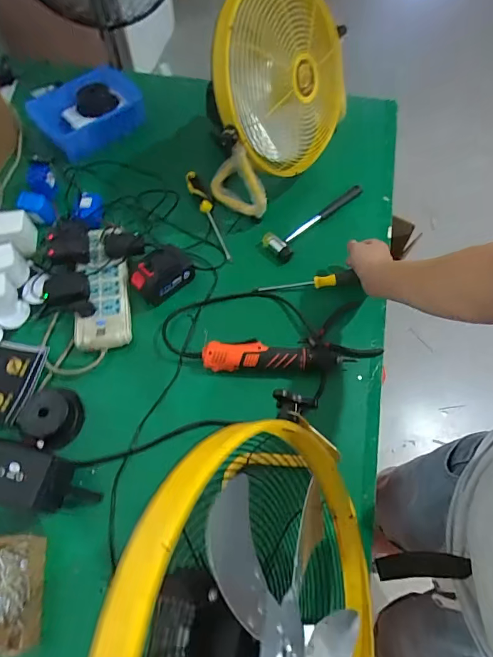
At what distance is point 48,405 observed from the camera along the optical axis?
26.97 inches

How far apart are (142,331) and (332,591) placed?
0.511 m

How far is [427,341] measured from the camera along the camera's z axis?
1577 millimetres

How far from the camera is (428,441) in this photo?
4.497 feet

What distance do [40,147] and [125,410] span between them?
0.733m

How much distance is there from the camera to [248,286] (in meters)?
0.824

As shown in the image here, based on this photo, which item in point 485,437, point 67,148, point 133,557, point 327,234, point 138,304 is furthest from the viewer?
point 67,148

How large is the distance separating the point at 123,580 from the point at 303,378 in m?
0.506

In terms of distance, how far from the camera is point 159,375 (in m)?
0.743

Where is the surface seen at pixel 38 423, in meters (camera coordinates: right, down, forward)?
(-0.336, 0.153, 0.669)

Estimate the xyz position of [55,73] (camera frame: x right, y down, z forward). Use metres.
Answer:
(-0.595, -0.797, 1.296)

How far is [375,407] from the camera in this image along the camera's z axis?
28.56 inches

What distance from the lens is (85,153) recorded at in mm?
1067

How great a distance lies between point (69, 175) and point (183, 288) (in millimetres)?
445

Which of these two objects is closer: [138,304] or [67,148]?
[138,304]

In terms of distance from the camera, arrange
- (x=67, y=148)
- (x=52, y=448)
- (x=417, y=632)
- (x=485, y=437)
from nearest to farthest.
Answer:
(x=485, y=437)
(x=417, y=632)
(x=52, y=448)
(x=67, y=148)

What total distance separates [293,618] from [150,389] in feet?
1.451

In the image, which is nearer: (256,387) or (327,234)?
(256,387)

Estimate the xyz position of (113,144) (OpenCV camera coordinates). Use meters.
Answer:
(-0.339, -0.469, 1.058)

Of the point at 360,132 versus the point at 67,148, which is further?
the point at 67,148

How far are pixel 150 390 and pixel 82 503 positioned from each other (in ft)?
0.671

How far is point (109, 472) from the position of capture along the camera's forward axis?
2.183ft

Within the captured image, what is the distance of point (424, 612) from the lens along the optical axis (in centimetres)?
56.1
